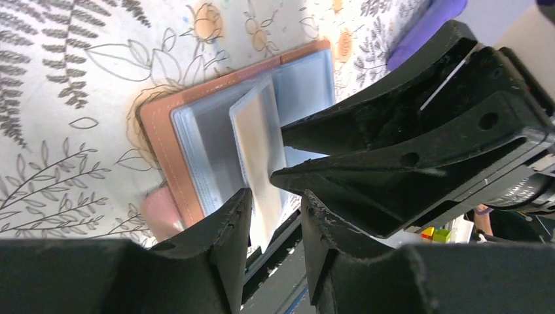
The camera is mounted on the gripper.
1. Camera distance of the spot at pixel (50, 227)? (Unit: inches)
~4.2 in
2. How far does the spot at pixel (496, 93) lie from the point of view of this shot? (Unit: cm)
~10.9 cm
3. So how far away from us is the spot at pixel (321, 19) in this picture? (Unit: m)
~0.221 m
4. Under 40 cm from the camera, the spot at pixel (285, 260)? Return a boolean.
True
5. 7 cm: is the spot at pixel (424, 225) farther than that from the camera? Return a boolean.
True
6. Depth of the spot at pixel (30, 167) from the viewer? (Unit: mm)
~100 mm
